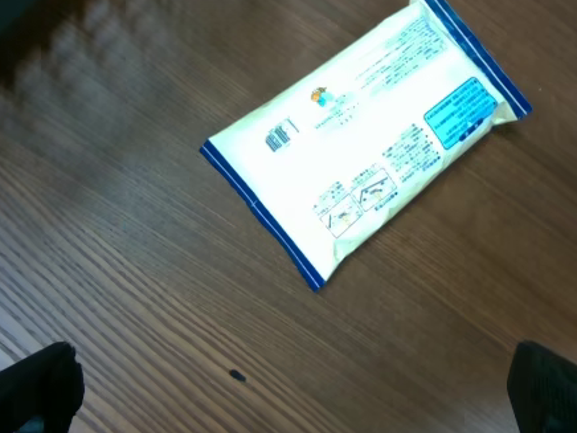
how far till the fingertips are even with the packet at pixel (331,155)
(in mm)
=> 242
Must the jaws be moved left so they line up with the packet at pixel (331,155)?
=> no
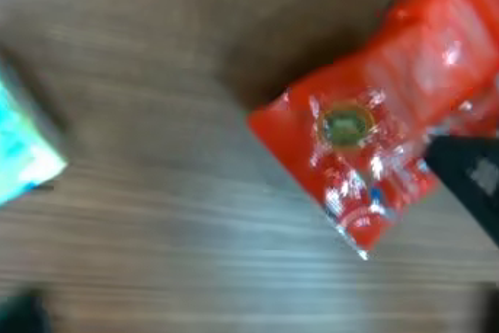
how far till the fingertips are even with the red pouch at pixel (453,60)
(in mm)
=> 145
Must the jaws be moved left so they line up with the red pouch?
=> no
